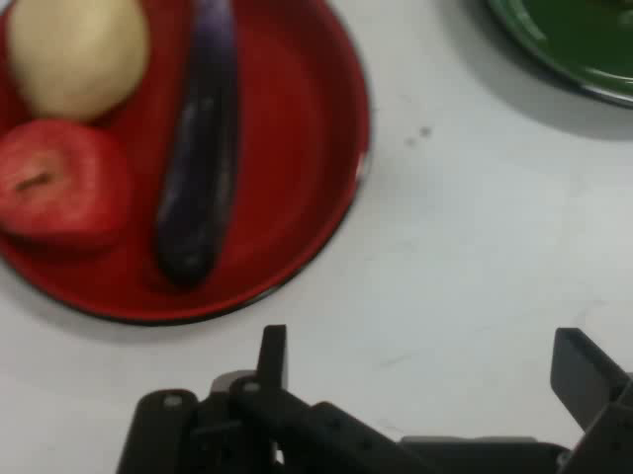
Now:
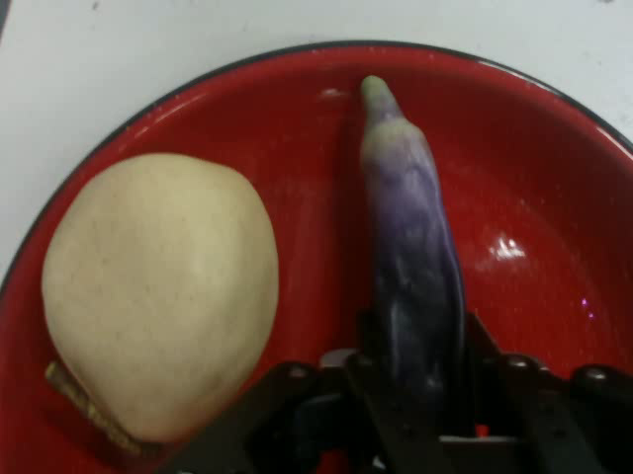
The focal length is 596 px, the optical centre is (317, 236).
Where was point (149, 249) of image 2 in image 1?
out of view
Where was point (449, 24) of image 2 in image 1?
out of view
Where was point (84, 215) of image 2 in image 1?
out of view
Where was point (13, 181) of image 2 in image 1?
out of view
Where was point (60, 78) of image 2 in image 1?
out of view
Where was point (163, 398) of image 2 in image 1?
[62, 81]
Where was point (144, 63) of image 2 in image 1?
out of view
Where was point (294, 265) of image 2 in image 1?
[162, 51]
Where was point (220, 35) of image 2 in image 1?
out of view
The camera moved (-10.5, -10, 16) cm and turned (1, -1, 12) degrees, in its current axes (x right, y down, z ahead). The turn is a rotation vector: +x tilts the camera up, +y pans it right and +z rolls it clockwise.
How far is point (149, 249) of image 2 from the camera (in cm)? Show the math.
Same point in image 1: out of view, so can't triangulate
Estimated depth ≈ 18.1 cm
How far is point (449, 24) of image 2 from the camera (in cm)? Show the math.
Same point in image 1: out of view, so can't triangulate
Estimated depth ≈ 24.7 cm
